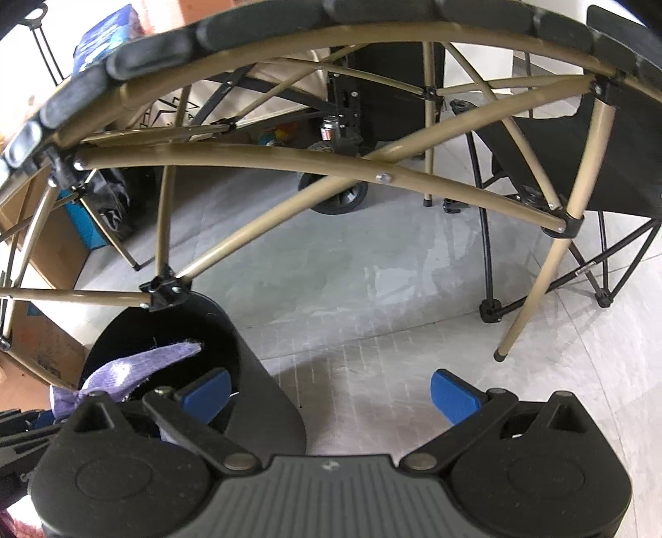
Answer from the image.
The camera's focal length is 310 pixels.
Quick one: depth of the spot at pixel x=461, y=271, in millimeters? Roughly 596 millimeters.
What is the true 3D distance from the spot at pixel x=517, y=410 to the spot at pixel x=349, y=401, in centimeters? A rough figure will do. It comes to 43 centimeters.
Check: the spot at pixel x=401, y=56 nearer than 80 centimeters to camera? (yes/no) yes
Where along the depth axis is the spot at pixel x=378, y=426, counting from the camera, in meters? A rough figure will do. I'd say 0.45 meters.
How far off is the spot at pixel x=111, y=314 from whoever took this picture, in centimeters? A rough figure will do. 68 centimeters.
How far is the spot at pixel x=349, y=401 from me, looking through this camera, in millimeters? 481 millimeters, roughly.
